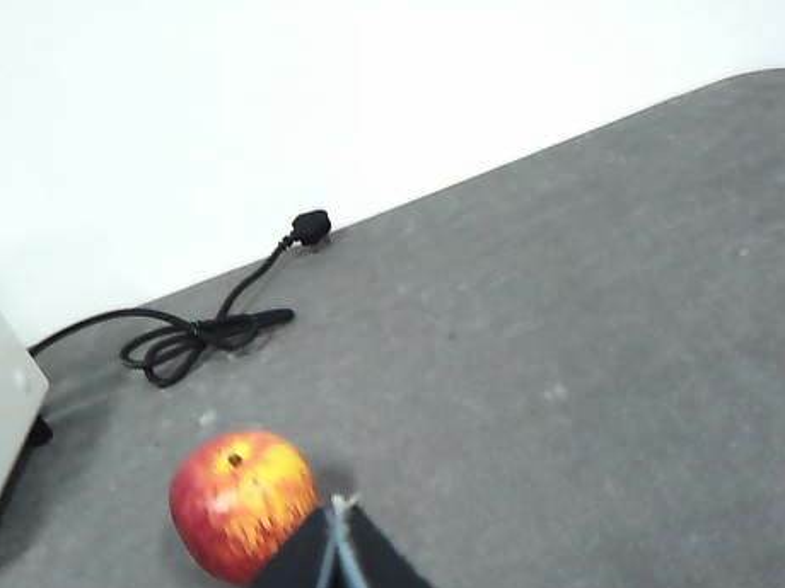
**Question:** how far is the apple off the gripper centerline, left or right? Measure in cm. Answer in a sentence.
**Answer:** For the fingers to line up with the apple, the hand should shift 5 cm left.

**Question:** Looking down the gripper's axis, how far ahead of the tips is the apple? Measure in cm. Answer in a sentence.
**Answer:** To be level with the apple, the gripper must still advance 20 cm.

